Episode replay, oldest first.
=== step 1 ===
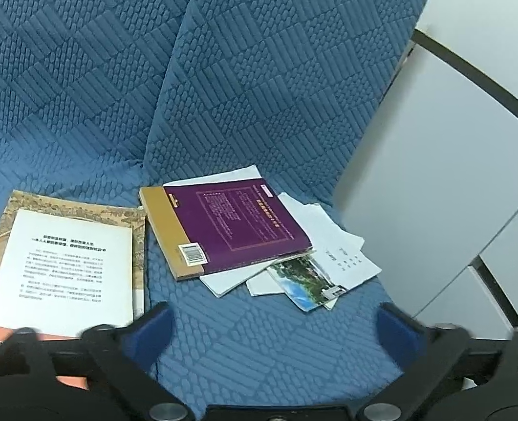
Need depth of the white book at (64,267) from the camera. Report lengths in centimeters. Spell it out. thirty-five centimetres
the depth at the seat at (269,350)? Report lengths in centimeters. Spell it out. forty-one centimetres
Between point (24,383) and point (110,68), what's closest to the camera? point (24,383)
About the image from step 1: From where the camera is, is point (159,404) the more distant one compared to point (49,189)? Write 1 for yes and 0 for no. 0
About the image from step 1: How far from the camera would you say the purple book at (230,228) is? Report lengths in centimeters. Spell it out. fifty-two centimetres
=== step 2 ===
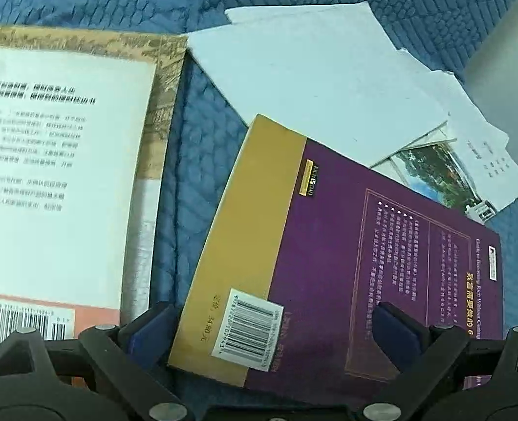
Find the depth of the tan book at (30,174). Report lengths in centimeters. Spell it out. sixteen centimetres
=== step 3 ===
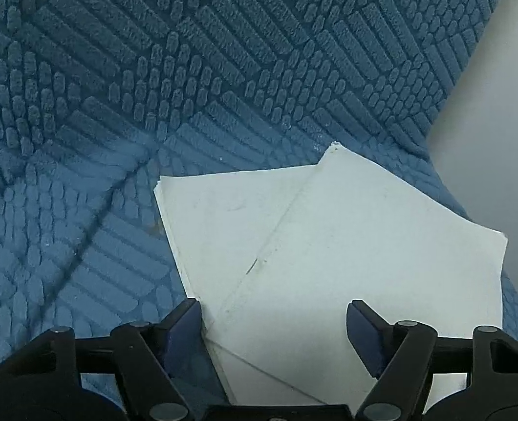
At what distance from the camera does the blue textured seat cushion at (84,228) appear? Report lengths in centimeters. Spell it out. nineteen centimetres
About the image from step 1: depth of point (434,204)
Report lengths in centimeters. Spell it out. sixty-one centimetres
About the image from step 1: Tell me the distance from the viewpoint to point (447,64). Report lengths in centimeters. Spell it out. fifty-six centimetres
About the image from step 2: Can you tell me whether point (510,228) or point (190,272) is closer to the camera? point (190,272)
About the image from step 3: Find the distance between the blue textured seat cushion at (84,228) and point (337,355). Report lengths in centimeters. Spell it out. sixteen centimetres
